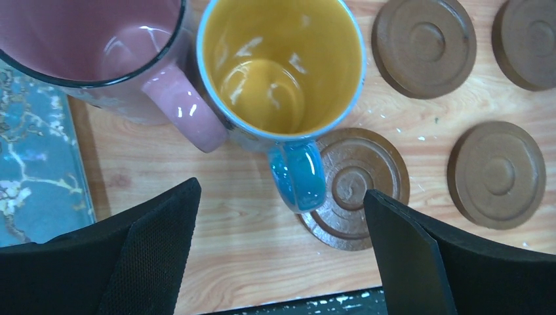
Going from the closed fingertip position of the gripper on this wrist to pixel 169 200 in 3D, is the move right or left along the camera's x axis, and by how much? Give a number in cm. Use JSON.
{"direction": "left", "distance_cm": 4.7}

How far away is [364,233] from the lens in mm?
257

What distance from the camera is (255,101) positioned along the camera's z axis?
0.24 meters

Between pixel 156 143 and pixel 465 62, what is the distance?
0.30 meters

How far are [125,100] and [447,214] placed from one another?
294mm

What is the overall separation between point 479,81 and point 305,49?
215 millimetres

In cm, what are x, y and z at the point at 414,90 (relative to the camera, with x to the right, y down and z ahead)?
(12.6, -6.6, 26.9)

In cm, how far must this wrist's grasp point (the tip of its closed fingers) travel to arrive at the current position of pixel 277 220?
10.6

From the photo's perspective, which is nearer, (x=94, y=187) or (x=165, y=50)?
(x=165, y=50)

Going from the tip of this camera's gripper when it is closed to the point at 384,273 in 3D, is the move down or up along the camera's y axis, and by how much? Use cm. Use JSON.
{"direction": "down", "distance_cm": 3.1}

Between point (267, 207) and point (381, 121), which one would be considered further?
point (381, 121)

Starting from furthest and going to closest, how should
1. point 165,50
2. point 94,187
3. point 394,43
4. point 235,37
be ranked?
point 394,43, point 94,187, point 235,37, point 165,50

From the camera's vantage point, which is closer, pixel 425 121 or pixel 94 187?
pixel 94 187

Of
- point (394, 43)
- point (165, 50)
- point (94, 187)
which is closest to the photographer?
point (165, 50)

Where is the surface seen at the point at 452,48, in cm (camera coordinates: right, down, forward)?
(16.8, -11.1, 27.9)

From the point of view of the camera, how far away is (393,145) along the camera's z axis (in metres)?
0.26

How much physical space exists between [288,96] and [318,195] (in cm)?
12.1

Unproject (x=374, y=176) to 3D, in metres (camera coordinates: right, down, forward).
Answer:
(0.084, 0.015, 0.260)

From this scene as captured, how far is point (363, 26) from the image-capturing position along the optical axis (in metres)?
0.27

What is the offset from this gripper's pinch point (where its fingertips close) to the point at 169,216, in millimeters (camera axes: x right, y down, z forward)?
(-45, 4, -35)

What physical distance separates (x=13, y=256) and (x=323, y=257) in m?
0.23

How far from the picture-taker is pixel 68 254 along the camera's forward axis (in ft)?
0.20

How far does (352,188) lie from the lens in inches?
10.11

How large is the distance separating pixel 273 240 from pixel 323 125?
14.2cm

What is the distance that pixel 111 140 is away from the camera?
22.6 centimetres

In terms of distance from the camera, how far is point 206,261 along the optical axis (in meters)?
0.24

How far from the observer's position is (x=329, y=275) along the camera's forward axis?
0.843ft
